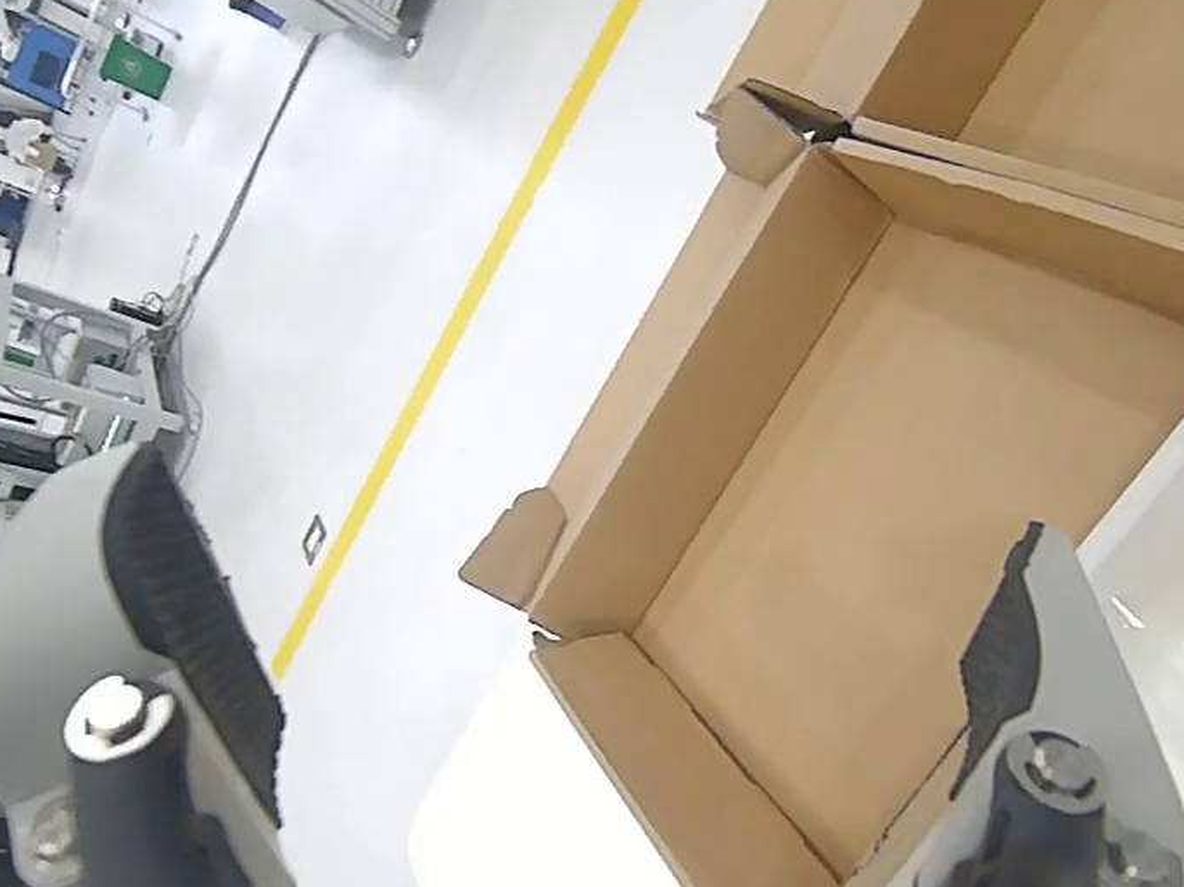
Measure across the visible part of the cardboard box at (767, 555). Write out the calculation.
Real size ≈ 32.8 cm
Opposite edges: (619, 785), (1018, 168)
Apparent size = √((1018 − 619)² + (785 − 168)²) = 735 px
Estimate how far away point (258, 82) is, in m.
4.085
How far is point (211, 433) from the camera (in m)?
3.399
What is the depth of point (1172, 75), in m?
0.354
